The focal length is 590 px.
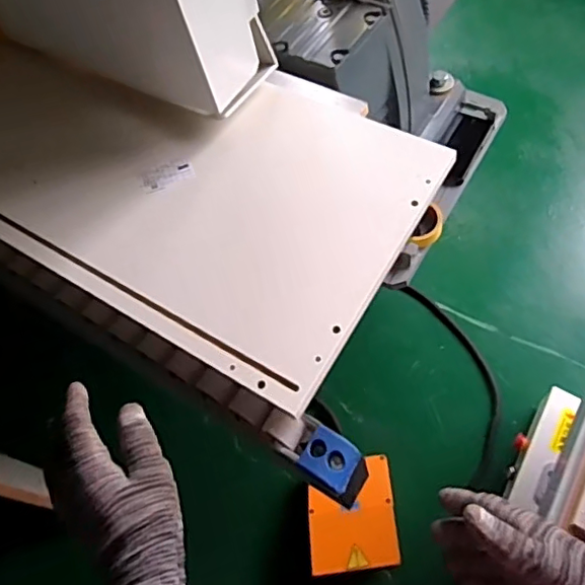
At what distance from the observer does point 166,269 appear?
620 millimetres

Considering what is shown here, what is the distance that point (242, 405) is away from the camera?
0.552 meters

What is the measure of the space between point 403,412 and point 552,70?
53.58 inches

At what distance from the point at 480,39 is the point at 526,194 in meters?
0.772

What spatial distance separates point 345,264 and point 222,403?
176 millimetres

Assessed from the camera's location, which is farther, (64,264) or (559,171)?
(559,171)

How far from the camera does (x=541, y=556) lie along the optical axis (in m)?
0.431

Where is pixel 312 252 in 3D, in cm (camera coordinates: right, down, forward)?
(2.3, -4.4, 61.3)

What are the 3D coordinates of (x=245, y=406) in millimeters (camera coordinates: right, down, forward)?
(-40, 98, 551)

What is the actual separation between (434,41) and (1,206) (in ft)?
5.862

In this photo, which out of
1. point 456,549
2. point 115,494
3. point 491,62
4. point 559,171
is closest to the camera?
point 115,494

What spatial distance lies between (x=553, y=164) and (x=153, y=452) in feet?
5.231

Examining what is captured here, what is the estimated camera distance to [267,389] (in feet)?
1.758

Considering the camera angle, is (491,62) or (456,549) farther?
(491,62)

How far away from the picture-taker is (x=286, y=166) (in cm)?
66.4

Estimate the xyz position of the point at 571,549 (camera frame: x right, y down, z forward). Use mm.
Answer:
(202, 182, 437)

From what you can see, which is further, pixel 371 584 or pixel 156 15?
pixel 371 584

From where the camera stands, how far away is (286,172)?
2.169 feet

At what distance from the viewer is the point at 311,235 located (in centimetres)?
62.6

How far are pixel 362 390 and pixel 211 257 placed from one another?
2.828 ft

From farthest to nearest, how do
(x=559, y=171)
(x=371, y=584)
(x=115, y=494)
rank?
(x=559, y=171)
(x=371, y=584)
(x=115, y=494)

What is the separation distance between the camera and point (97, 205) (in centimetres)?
65.8

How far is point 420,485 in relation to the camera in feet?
4.423
